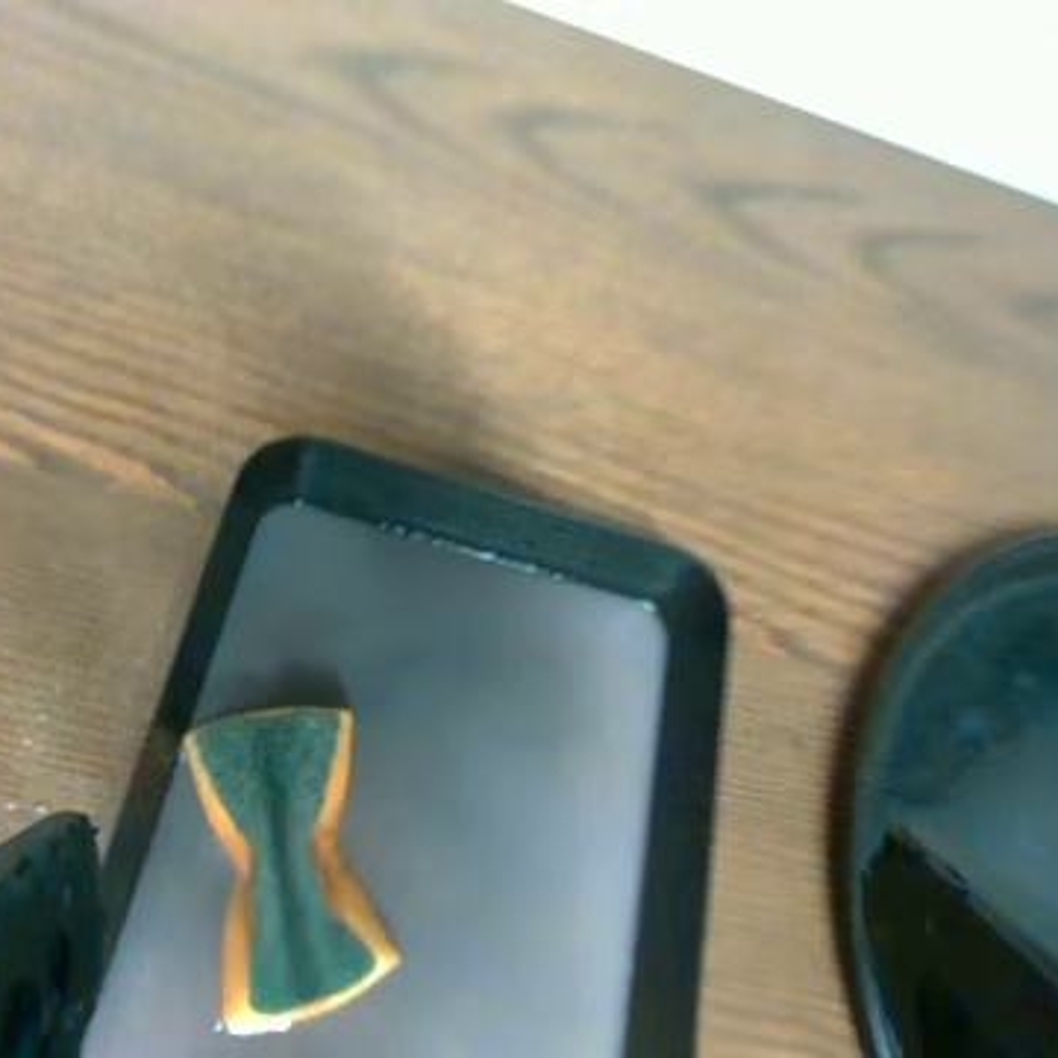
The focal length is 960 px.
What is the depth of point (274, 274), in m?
0.408
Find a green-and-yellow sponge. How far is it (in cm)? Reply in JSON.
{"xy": [307, 938], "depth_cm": 28.1}
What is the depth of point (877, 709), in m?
0.388
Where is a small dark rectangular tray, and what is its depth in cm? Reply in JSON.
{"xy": [415, 601], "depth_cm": 36.4}
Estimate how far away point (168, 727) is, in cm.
30.5
